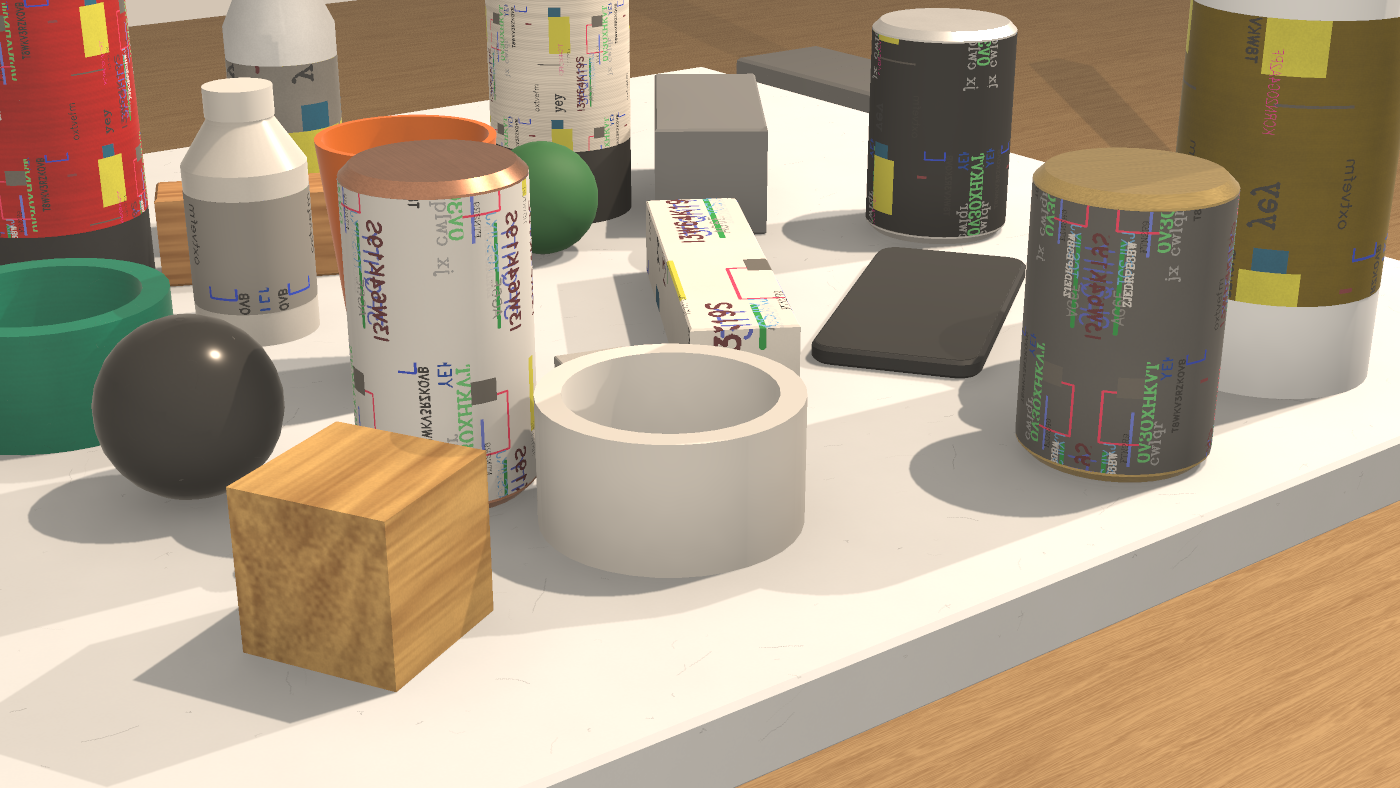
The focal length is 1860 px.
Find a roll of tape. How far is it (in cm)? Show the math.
Position in the image: (670, 478)
Edges: (536, 461), (805, 461)
Span in the image = 805 - 536 = 269 px
Real span ≈ 9.1 cm
Distance from the camera = focal length * real span / span in the image = 1860 * 9.1 / 269 = 62.9 cm
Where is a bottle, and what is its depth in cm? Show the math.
Position in the image: (250, 216)
Edges: (185, 218), (310, 206)
Span in the image = sqrt((310 - 185)^2 + (218 - 206)^2) = 126 px
Real span ≈ 5.4 cm
Distance from the camera = focal length * real span / span in the image = 1860 * 5.4 / 126 = 79.7 cm
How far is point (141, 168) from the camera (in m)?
0.87
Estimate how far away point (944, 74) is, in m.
0.93
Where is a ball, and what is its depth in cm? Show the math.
Position in the image: (187, 406)
Edges: (111, 462), (262, 349)
Span in the image = sqrt((262 - 111)^2 + (462 - 349)^2) = 189 px
Real span ≈ 6.5 cm
Distance from the camera = focal length * real span / span in the image = 1860 * 6.5 / 189 = 64.0 cm
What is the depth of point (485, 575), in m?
0.59
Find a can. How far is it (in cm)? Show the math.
Position in the image: (940, 124)
Edges: (869, 122), (1010, 129)
Span in the image = sqrt((1010 - 869)^2 + (129 - 122)^2) = 141 px
Real span ≈ 7.2 cm
Distance from the camera = focal length * real span / span in the image = 1860 * 7.2 / 141 = 95.0 cm
